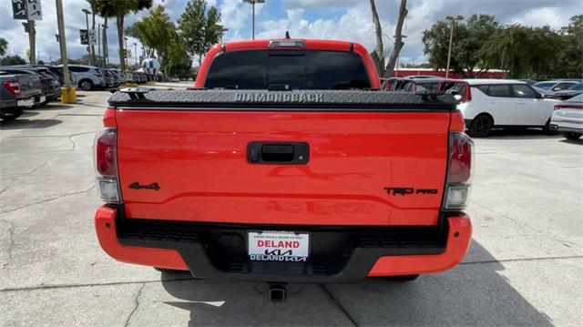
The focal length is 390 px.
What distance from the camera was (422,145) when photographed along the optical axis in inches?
84.7

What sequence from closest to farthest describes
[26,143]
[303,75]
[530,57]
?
[303,75], [26,143], [530,57]

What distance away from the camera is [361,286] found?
3271 millimetres

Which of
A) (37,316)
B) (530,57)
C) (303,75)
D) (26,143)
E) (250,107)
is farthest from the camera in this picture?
(530,57)

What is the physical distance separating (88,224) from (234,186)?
308cm

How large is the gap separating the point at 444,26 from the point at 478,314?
6079 cm

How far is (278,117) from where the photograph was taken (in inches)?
84.9

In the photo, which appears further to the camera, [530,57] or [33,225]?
[530,57]

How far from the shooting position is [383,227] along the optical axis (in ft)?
7.54

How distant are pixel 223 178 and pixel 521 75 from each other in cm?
5005

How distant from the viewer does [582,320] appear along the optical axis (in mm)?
2852

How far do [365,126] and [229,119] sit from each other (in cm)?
75

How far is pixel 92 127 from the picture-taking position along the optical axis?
39.2 feet

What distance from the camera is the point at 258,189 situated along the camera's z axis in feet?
7.27

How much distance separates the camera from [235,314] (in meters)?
2.85

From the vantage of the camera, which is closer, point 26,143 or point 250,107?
point 250,107

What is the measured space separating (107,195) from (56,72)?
78.1 ft

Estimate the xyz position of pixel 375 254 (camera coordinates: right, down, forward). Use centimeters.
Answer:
(47, 51, 219)

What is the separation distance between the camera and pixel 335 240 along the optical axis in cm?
232

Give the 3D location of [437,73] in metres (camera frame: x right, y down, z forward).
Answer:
(22.30, -13.76, 60.16)

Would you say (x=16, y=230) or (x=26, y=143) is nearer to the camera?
(x=16, y=230)

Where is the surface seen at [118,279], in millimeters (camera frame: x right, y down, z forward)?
(-1460, 979, 3336)

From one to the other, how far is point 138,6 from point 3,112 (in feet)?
104
